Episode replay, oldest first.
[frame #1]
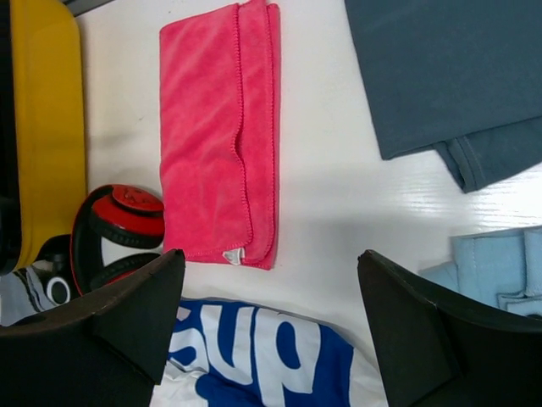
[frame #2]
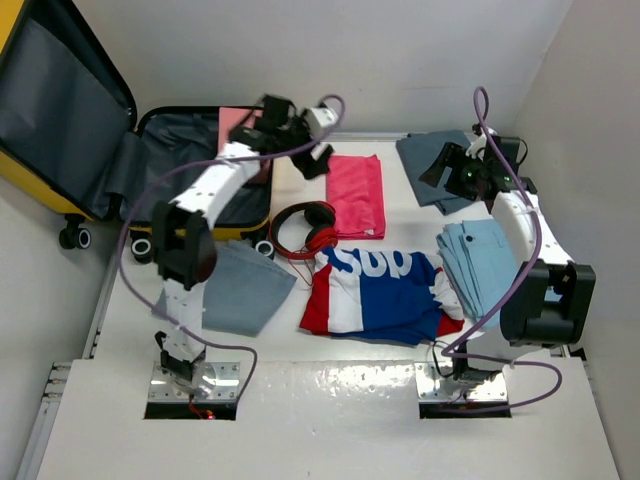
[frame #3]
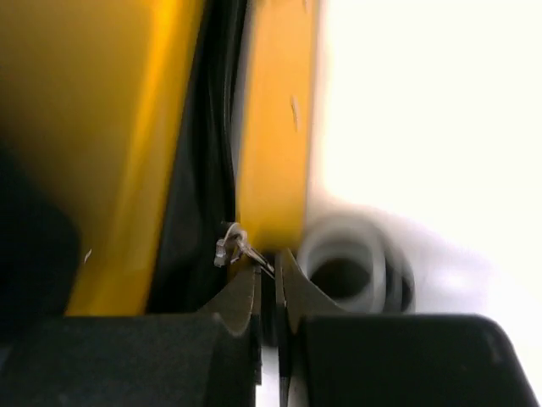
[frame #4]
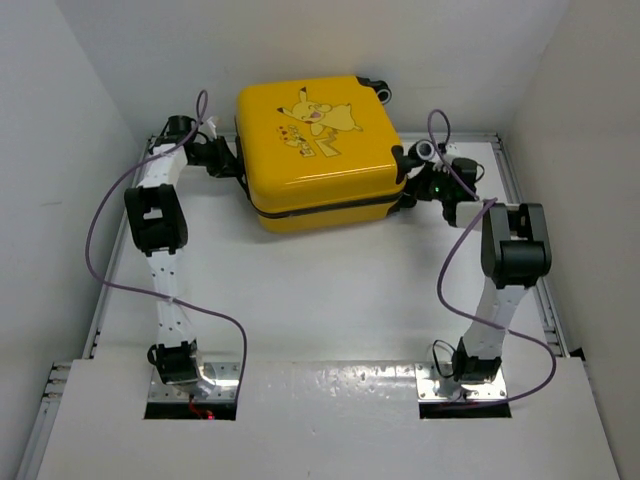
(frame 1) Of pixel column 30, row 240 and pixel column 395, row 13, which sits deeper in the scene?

Pixel column 30, row 240 is the farther one.

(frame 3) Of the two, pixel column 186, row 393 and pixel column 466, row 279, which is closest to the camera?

Closer: pixel column 186, row 393

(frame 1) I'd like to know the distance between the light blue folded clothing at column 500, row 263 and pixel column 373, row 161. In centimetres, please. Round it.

It comes to 13 centimetres.

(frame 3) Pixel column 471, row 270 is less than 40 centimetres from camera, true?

Yes.

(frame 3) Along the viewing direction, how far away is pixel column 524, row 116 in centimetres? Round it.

Maybe 18 centimetres.

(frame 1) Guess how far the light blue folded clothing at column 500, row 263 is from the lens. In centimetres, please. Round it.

That's 25 centimetres.

